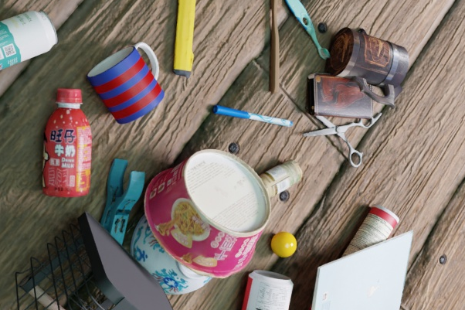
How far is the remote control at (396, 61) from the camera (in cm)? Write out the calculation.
Opposite edges: (361, 29), (392, 106)
Real size across the line of sight ≈ 14.1 cm
Size in pixels = √((392 - 361)² + (106 - 29)²) = 83 px
Focal length ≈ 710 px
Depth = focal length · real size / size in pixels = 710 · 14.1 / 83 = 120.6 cm
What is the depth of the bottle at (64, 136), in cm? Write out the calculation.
Opposite edges: (69, 88), (66, 196)
Real size across the line of sight ≈ 14.0 cm
Size in pixels = √((69 - 66)² + (196 - 88)²) = 108 px
Depth = focal length · real size / size in pixels = 710 · 14.0 / 108 = 92.0 cm
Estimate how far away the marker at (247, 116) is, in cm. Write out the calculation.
Opposite edges: (212, 108), (292, 125)
Real size across the line of sight ≈ 12.6 cm
Size in pixels = √((292 - 212)² + (125 - 108)²) = 82 px
Depth = focal length · real size / size in pixels = 710 · 12.6 / 82 = 109.1 cm
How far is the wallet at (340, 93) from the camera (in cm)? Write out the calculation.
Opposite edges: (308, 96), (372, 100)
Real size across the line of sight ≈ 10.6 cm
Size in pixels = √((372 - 308)² + (100 - 96)²) = 64 px
Depth = focal length · real size / size in pixels = 710 · 10.6 / 64 = 117.6 cm
